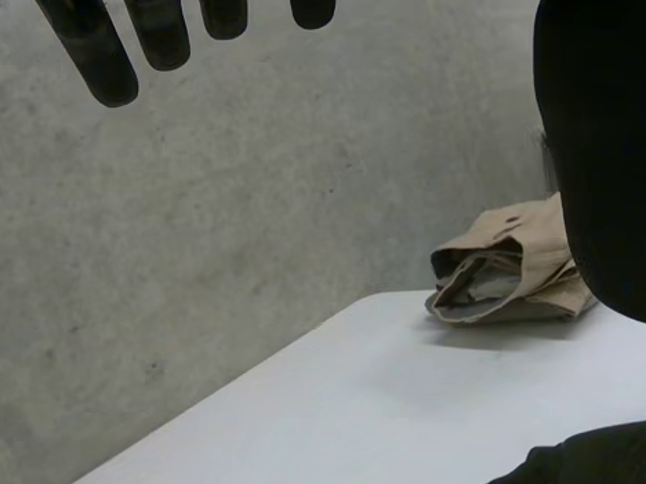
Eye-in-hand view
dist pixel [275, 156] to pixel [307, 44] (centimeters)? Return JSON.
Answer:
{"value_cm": 24.6}
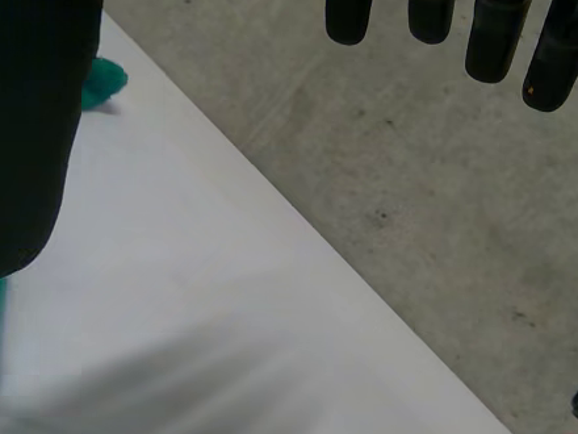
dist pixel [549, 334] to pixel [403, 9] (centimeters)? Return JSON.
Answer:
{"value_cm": 43.2}
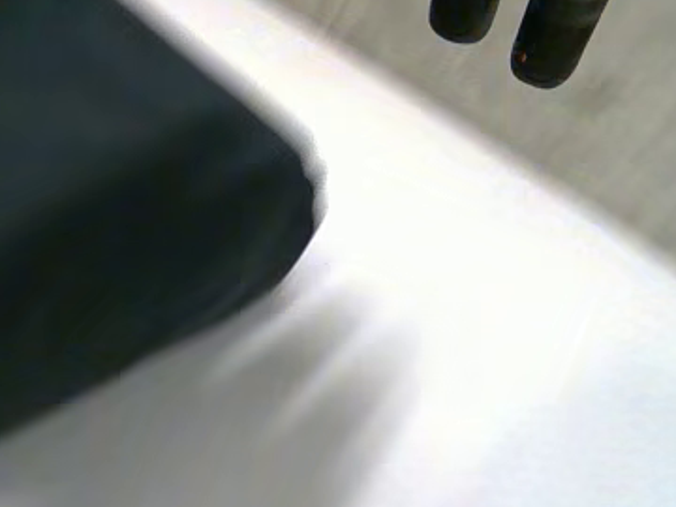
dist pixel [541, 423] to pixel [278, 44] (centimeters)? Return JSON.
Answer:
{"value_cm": 34.9}
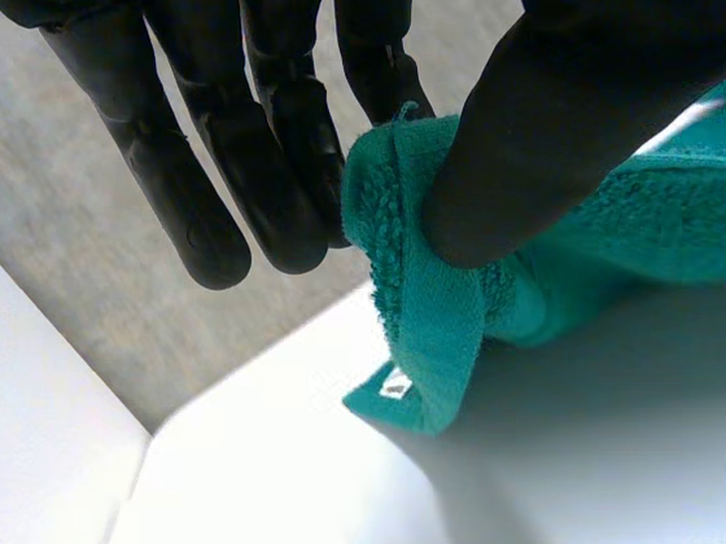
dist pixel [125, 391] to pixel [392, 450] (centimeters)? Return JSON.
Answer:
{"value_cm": 46.4}
